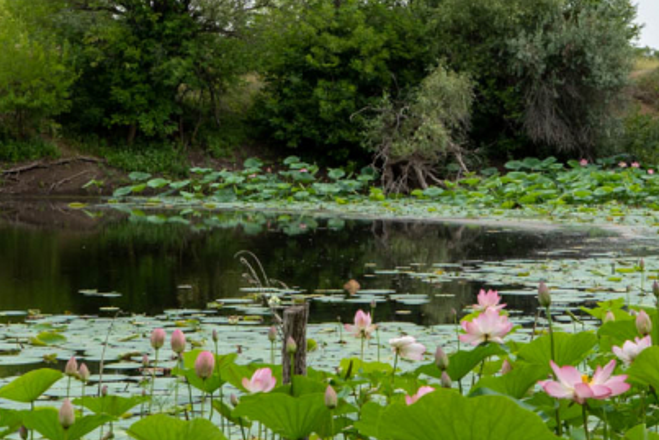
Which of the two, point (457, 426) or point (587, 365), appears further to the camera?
point (587, 365)

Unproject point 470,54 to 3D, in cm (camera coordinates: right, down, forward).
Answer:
(275, -323, 2031)

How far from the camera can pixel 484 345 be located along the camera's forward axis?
240cm

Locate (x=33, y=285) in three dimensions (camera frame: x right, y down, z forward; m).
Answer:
(-2.02, 0.44, 7.53)

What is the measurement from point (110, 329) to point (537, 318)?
210 centimetres

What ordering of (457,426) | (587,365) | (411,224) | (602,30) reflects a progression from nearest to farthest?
1. (457,426)
2. (587,365)
3. (411,224)
4. (602,30)

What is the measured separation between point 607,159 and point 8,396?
60.0ft

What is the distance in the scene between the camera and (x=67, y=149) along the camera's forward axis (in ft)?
66.3

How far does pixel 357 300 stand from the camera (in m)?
6.47

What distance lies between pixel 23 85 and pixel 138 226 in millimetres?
7155

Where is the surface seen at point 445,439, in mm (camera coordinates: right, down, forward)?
(157, 292, 1431)

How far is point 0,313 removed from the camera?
20.2ft

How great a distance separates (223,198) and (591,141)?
24.5 feet

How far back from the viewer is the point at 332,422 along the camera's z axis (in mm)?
2317

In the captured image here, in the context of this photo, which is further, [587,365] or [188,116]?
[188,116]

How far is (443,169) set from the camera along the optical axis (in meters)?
19.4

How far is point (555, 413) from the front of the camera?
87.8 inches

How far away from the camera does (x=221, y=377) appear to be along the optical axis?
263 centimetres

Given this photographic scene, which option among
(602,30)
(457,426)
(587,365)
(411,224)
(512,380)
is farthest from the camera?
(602,30)

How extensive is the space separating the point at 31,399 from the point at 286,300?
426 cm

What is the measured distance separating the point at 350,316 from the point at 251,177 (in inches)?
518

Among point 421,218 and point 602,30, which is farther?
point 602,30

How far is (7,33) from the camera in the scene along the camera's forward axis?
1867 centimetres
